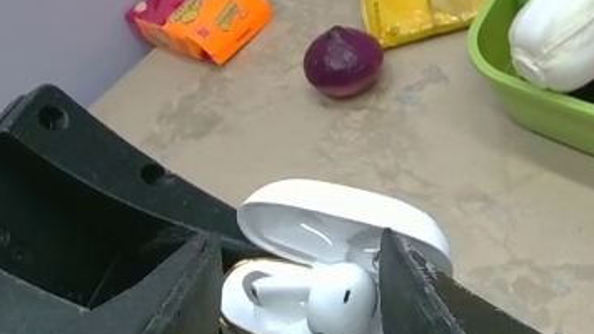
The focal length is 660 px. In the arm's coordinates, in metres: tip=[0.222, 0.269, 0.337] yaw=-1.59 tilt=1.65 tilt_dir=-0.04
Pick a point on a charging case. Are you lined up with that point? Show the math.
Charging case: at (311, 222)
Spot straight below the gripper: (309, 268)
Offset right in the image ≈ 0.003 m
Offset up in the image ≈ 0.006 m
Image right, in the arm's axes = (cos(yaw), sin(yaw)) = (cos(-1.59), sin(-1.59)) = (-0.019, -1.000)
Image up, in the arm's axes = (-sin(yaw), cos(yaw)) = (1.000, -0.019)
Move = offset right × image right + offset up × image up = 0.003 × (-0.019, -1.000) + 0.006 × (1.000, -0.019) = (0.006, -0.003) m
New position = tip + move = (0.222, 0.269) + (0.006, -0.003) = (0.228, 0.266) m
Distance to move = √(0.006² + (-0.003)²) = 0.007 m
Lined up (within 0.02 m)? 0.007 < 0.02, so yes
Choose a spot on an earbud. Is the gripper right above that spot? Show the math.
Earbud: at (341, 294)
Spot straight below the gripper: (309, 268)
Offset right in the image ≈ 0.007 m
Offset up in the image ≈ -0.009 m
Image right, in the arm's axes = (cos(yaw), sin(yaw)) = (cos(-1.59), sin(-1.59)) = (-0.019, -1.000)
Image up, in the arm's axes = (-sin(yaw), cos(yaw)) = (1.000, -0.019)
Move = offset right × image right + offset up × image up = 0.007 × (-0.019, -1.000) + (-0.009) × (1.000, -0.019) = (-0.009, -0.007) m
New position = tip + move = (0.222, 0.269) + (-0.009, -0.007) = (0.213, 0.262) m
Distance to move = √((-0.009)² + (-0.007)²) = 0.011 m
Lined up (within 0.02 m)? 0.011 < 0.02, so yes
